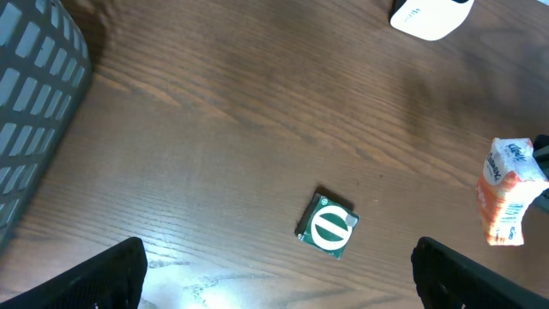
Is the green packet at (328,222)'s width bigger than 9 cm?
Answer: No
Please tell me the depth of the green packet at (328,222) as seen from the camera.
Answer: 354 mm
